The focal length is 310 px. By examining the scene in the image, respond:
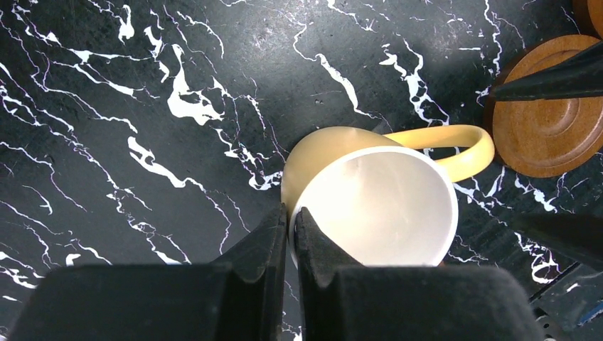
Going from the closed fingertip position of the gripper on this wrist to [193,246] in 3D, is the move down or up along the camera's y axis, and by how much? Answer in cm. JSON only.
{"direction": "down", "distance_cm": 4.2}

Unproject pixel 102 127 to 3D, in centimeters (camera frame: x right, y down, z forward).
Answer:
(-13.9, -3.3, 21.9)

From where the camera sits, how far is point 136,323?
0.030m

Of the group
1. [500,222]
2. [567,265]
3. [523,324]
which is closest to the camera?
[523,324]

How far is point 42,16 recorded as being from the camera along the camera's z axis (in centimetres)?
19.5

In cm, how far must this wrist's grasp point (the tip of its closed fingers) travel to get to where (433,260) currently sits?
7.5

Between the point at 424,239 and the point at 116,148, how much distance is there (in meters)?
0.215

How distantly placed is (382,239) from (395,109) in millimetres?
110

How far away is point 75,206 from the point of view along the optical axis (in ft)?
0.765

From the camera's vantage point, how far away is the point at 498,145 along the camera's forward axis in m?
0.241

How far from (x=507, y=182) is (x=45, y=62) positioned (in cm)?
36.6

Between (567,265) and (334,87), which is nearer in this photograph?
(334,87)

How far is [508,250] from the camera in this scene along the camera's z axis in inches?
11.23

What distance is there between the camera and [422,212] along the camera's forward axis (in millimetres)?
161

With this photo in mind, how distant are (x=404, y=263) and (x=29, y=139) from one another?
262 mm

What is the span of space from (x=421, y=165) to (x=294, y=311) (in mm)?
199

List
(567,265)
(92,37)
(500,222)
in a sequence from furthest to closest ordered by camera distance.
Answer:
(567,265) > (500,222) > (92,37)

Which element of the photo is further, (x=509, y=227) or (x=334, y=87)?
(x=509, y=227)

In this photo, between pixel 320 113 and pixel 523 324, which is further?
pixel 320 113

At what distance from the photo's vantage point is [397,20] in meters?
0.218

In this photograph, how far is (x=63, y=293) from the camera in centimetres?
3.1

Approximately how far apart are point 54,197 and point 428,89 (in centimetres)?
29.5

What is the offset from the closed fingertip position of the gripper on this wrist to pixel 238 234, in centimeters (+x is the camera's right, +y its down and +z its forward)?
(-4.5, 3.3, 10.4)

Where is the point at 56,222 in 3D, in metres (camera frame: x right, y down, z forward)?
(-0.185, 0.038, 0.235)

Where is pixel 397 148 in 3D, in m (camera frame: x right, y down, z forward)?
(0.043, -0.011, 0.132)

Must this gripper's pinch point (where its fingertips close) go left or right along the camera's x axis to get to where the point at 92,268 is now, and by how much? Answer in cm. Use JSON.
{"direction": "left", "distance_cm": 2.0}

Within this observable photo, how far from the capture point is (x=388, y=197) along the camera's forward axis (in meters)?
0.180
